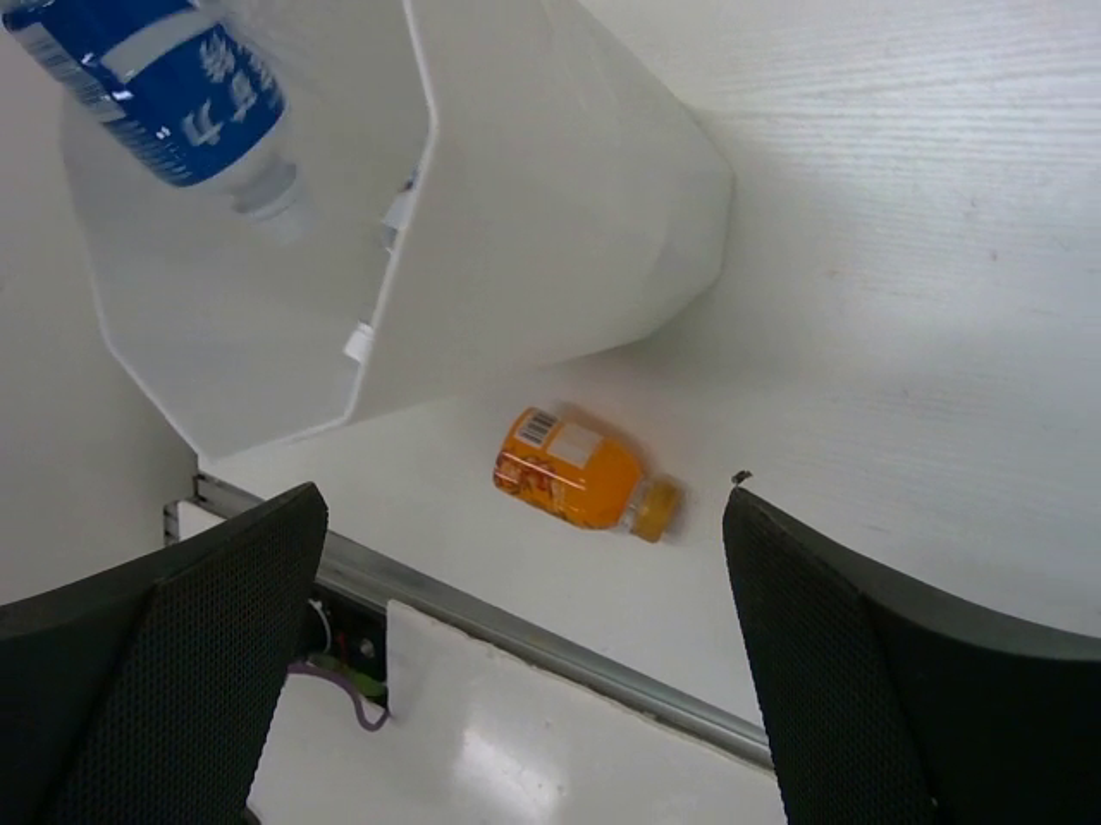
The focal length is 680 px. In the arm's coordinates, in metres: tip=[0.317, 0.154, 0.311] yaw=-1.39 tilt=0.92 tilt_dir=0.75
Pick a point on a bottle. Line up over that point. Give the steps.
Bottle: at (572, 471)
Going straight down, the gripper lands at: (840, 390)
Gap right in the picture ≈ -0.145 m
Gap up in the picture ≈ -0.057 m
Picture right, in the arm's axes = (cos(yaw), sin(yaw)) = (cos(-1.39), sin(-1.39)) = (0.180, -0.984)
Picture up, in the arm's axes = (-sin(yaw), cos(yaw)) = (0.984, 0.180)
Move = gap right · picture right + gap up · picture up = -0.145 · (0.180, -0.984) + (-0.057) · (0.984, 0.180) = (-0.082, 0.132) m
Goal = tip + move = (0.317, 0.154) + (-0.082, 0.132) = (0.235, 0.286) m
Length of the move = √((-0.082)² + 0.132²) = 0.155 m
Lined up before moving (within 0.02 m)? 0.155 ≥ 0.02, so no
